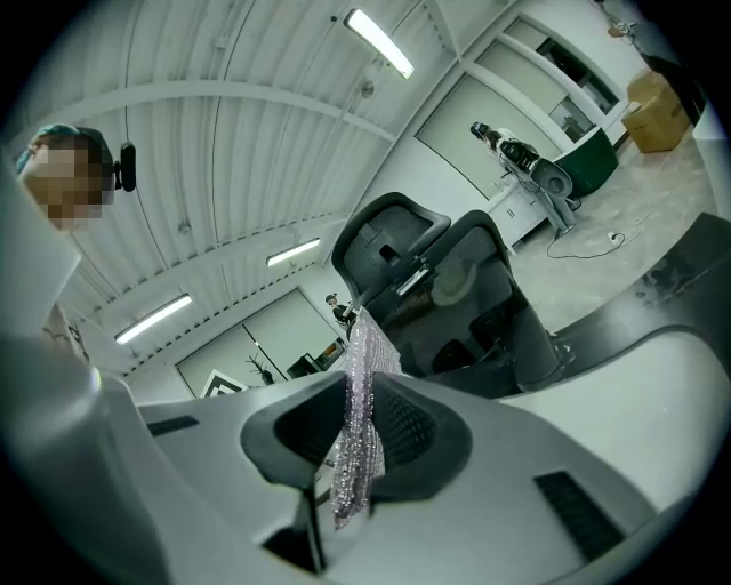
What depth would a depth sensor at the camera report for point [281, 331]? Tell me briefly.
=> Somewhere near 3.86 m.
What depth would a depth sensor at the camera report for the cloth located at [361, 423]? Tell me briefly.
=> 0.10 m from the camera.
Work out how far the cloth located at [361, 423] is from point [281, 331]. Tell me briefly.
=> 4.35 m or so.
